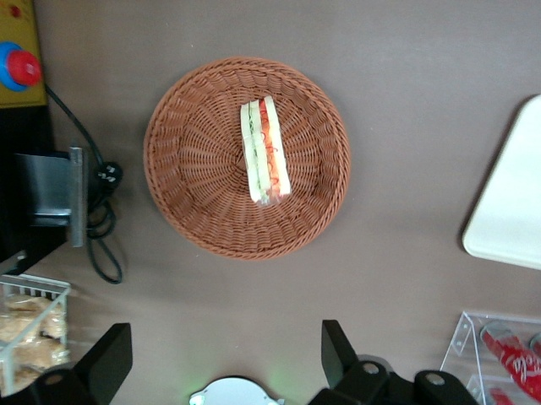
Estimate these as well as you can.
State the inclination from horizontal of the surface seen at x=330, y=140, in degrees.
about 62°
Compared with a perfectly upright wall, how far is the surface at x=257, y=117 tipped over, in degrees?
about 42°
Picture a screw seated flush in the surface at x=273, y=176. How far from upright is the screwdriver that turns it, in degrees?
about 40°
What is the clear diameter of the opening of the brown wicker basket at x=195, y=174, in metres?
about 0.27 metres
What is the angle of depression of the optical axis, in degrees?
about 70°
